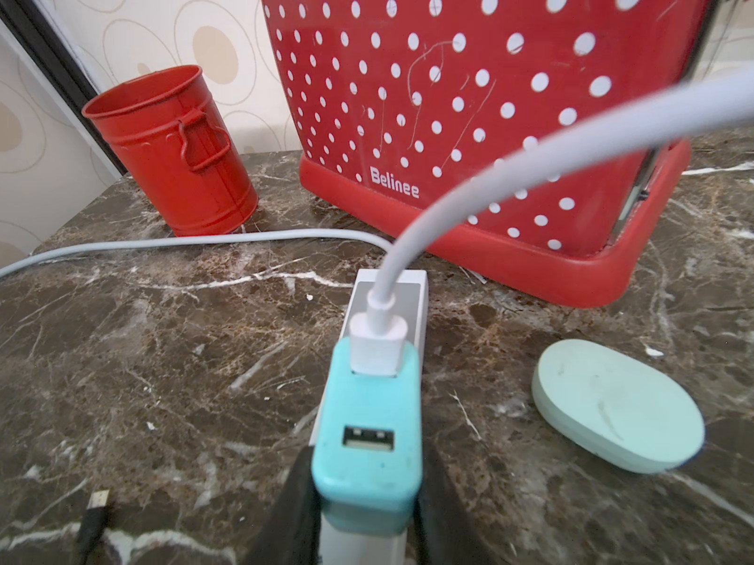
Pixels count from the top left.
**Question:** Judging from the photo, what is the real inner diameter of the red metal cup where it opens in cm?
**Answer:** 8.9

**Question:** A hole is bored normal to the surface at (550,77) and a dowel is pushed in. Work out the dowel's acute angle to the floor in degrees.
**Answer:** 5

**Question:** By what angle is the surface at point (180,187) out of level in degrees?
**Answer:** 87

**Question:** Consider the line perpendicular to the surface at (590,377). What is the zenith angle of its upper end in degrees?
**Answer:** 3

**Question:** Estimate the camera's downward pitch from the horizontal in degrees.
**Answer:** 47

